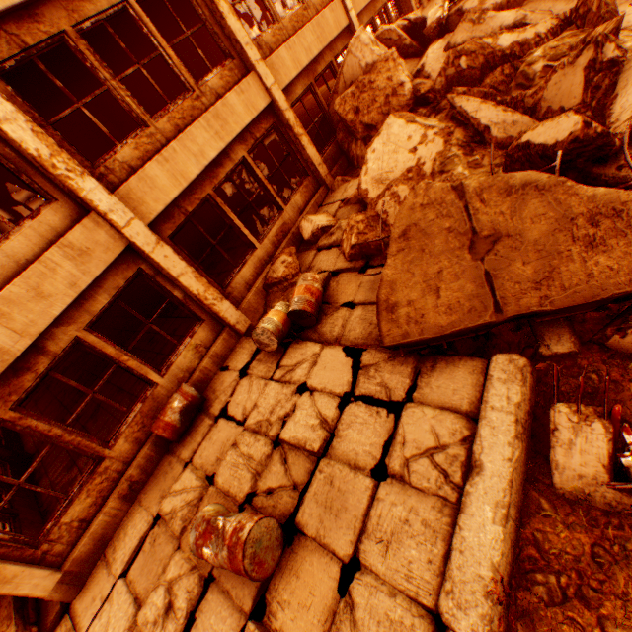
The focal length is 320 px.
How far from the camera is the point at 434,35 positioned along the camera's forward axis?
29.7 feet

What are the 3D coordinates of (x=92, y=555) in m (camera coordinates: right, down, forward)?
(-3.56, 3.81, 5.02)

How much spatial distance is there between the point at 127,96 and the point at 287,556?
290 inches

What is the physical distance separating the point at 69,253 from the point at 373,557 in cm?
567

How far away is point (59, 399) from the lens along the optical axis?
1014 cm

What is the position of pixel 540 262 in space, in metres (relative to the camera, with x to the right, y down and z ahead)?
(2.28, -0.55, 3.21)

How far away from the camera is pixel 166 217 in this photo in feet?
19.6

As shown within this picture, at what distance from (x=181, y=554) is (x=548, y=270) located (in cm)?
552

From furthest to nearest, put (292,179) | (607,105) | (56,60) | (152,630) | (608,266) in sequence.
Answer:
(292,179), (56,60), (607,105), (152,630), (608,266)

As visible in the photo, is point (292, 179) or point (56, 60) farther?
point (292, 179)

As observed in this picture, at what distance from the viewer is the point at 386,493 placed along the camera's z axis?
3.25 meters

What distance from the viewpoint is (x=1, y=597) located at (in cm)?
500

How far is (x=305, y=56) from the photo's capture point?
845 centimetres

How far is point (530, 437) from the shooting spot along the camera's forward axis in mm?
3041

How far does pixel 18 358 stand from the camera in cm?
448

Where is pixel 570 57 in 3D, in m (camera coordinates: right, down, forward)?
(3.53, -3.59, 4.39)

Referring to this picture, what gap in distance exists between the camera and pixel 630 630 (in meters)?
2.08

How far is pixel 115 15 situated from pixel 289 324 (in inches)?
240

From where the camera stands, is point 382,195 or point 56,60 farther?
point 56,60

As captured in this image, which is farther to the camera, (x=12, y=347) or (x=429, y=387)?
(x=12, y=347)

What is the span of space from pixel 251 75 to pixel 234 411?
24.1ft

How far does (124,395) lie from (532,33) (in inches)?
449

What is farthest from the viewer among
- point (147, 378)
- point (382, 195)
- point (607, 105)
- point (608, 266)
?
point (382, 195)
